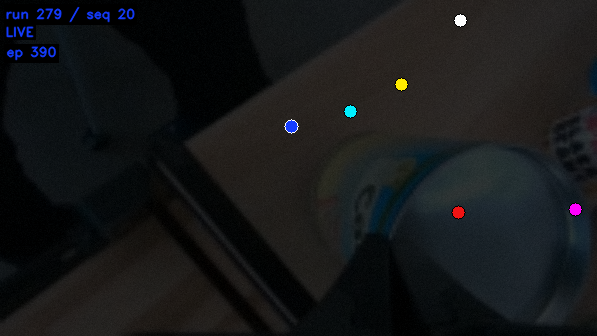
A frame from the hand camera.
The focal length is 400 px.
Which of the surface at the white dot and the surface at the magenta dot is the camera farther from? the surface at the white dot
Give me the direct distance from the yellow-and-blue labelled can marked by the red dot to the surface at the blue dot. 10.3 centimetres
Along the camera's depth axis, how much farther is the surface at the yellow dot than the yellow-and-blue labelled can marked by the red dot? 10.4 centimetres
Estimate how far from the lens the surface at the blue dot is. 20.7 centimetres
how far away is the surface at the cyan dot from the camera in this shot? 21.7 centimetres
